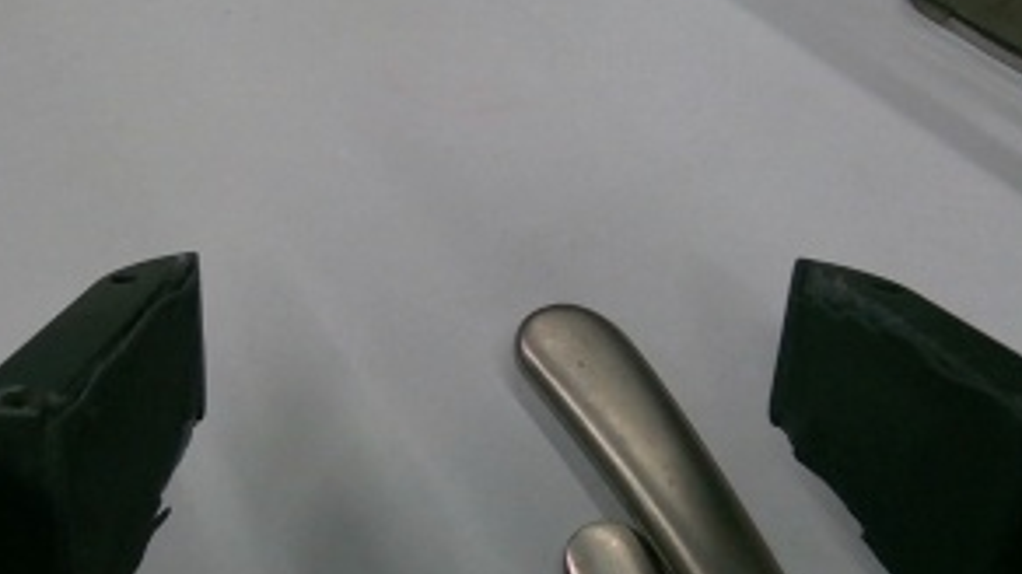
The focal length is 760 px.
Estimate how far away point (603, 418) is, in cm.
11.9
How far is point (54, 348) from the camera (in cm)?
6.8
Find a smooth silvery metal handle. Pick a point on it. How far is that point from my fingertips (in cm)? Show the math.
Where the fingertips would meet: at (472, 282), depth ≈ 11.2 cm
Smooth silvery metal handle: at (589, 372), depth ≈ 12.3 cm
Forward = object depth - fingertip depth = 12.3 - 11.2 = 1.1 cm
Right of the fingertips ≈ 2.0 cm
Down from the fingertips ≈ 1.5 cm
Distance = √(forward² + right² + down²) = √(1.1² + 2.0² + 1.5²) = 2.7 cm
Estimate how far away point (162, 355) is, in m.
0.079
